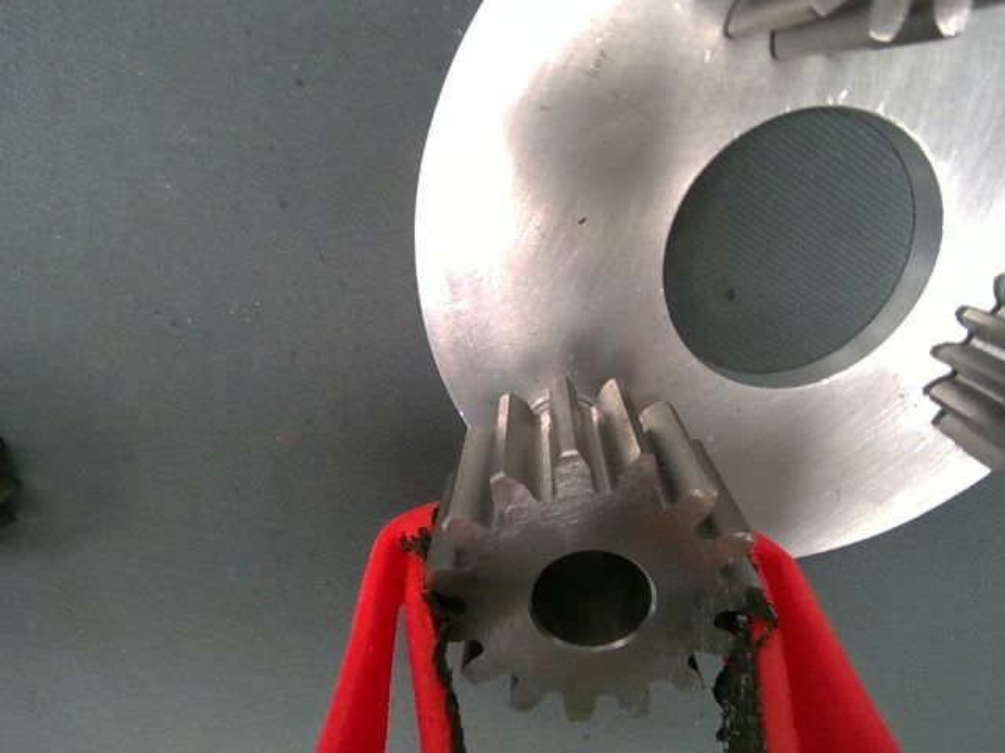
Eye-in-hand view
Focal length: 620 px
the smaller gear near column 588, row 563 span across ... 3.9 cm.
